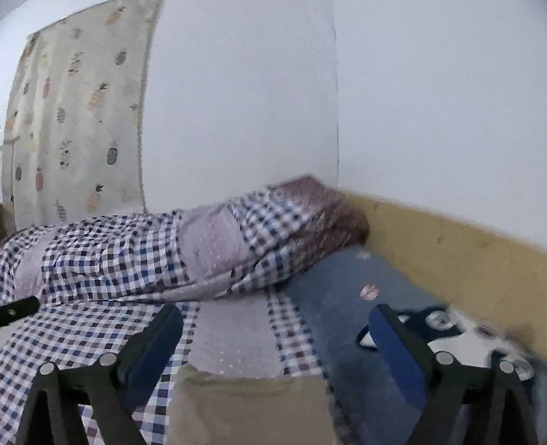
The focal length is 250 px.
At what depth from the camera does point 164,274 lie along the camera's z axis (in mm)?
761

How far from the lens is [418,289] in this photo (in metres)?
0.589

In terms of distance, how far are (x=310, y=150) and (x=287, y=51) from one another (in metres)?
0.597

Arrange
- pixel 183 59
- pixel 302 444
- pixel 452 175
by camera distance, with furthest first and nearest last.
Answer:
1. pixel 183 59
2. pixel 452 175
3. pixel 302 444

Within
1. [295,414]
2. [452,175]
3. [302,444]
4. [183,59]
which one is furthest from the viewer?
[183,59]

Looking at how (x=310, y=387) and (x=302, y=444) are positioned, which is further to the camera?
(x=310, y=387)

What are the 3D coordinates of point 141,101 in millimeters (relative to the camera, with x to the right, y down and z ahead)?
(-696, -647, 1073)

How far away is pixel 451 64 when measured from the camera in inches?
19.37

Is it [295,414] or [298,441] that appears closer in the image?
[298,441]

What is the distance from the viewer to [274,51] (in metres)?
1.134

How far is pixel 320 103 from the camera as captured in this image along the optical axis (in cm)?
124.1

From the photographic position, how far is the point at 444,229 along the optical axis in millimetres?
564

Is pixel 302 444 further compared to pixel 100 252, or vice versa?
pixel 100 252

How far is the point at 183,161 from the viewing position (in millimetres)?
1181

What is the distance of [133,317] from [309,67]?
143.2 cm

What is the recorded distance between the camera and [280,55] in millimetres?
1145

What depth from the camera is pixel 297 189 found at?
106.4 centimetres

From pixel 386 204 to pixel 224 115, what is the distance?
0.876 metres

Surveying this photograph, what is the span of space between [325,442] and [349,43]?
155.3cm

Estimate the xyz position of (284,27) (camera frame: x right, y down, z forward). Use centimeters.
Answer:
(5.6, -112.3, 110.6)

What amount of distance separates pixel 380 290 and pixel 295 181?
71.5cm

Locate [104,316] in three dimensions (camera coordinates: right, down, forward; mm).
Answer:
(-576, 307, 661)

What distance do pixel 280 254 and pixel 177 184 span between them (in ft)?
2.267
